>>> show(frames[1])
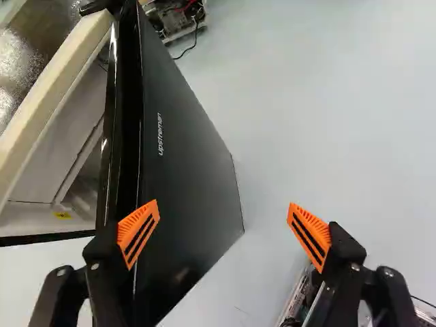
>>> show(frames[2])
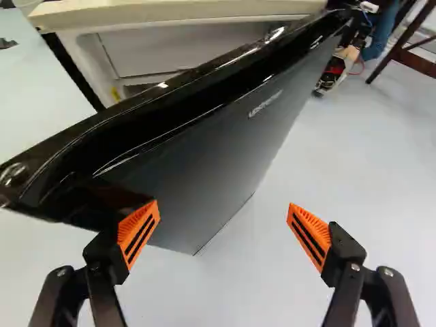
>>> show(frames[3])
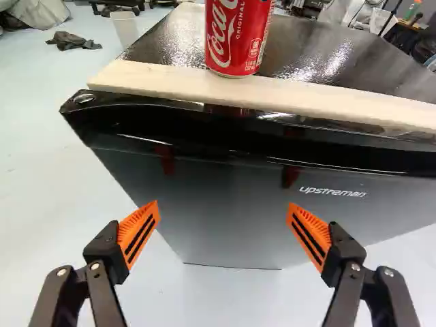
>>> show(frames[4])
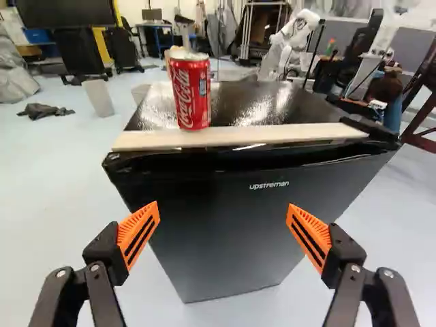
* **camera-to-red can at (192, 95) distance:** 23.6 cm
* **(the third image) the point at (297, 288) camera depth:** 74.1 cm
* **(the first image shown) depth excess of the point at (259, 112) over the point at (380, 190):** 25.1 cm
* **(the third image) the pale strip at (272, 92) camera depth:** 15.4 cm
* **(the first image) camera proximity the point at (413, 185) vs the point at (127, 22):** The point at (127, 22)
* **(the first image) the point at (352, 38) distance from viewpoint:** 101.2 cm
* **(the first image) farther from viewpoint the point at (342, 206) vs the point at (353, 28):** The point at (353, 28)
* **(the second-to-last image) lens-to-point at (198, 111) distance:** 13.0 cm
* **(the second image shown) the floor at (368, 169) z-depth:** 107.5 cm
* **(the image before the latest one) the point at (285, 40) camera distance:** 26.3 cm
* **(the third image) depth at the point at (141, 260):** 72.1 cm
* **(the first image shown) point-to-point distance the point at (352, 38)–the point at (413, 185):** 94.5 cm
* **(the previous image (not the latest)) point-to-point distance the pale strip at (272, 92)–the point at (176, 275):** 80.6 cm
